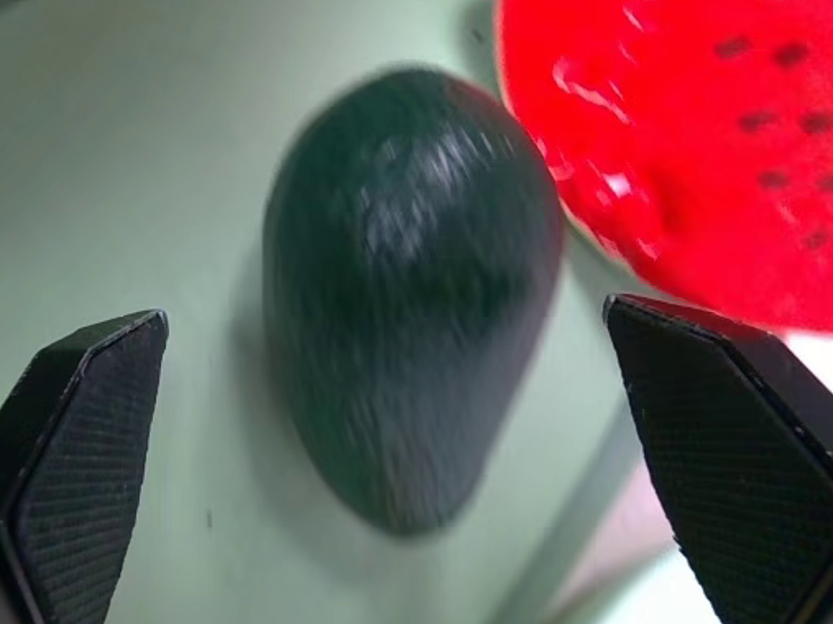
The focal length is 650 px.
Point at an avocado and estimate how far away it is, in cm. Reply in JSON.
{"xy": [408, 317], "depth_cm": 9.7}
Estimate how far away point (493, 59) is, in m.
0.174
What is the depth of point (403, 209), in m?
0.095
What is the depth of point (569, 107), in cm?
15.9
